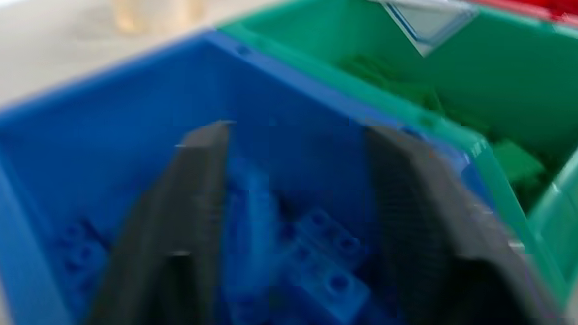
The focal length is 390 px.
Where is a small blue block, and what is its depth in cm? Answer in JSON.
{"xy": [321, 229], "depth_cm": 16.8}
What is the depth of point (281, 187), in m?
0.195
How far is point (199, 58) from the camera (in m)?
0.199
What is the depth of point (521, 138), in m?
0.227
